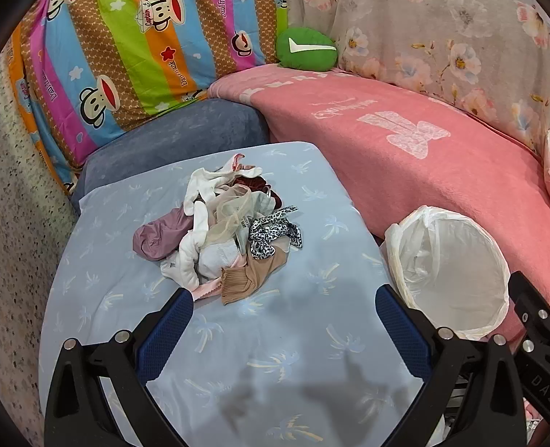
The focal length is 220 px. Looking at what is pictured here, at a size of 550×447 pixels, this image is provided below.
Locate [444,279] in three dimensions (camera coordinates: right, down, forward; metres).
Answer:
(0.381, 0.127, 0.385)

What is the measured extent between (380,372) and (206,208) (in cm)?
31.0

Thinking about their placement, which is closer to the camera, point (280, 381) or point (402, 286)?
point (280, 381)

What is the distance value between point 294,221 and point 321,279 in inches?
4.46

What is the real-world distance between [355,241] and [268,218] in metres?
0.14

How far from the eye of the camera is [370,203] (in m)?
0.51

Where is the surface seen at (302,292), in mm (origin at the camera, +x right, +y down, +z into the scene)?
(34, 88, 274)

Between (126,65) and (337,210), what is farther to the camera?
(126,65)

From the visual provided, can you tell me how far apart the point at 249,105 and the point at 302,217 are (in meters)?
0.62

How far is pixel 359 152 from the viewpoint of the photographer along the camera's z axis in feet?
1.55

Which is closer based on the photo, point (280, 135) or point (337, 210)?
point (337, 210)

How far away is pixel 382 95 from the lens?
678 millimetres

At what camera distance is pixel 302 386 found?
194 mm

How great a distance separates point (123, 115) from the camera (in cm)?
71.5

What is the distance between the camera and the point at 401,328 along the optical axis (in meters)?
0.08

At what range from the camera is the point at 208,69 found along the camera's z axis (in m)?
0.85

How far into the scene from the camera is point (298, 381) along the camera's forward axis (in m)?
0.20

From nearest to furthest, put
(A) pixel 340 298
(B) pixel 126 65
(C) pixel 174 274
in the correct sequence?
(A) pixel 340 298, (C) pixel 174 274, (B) pixel 126 65

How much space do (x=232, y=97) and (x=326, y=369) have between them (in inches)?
38.40

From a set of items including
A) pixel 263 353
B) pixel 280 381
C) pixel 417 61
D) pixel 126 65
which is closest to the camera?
pixel 280 381

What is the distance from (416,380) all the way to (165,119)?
112.7 centimetres

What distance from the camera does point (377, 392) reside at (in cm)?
17.6

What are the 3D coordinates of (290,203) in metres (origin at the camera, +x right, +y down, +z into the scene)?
(0.027, -0.035, 0.387)
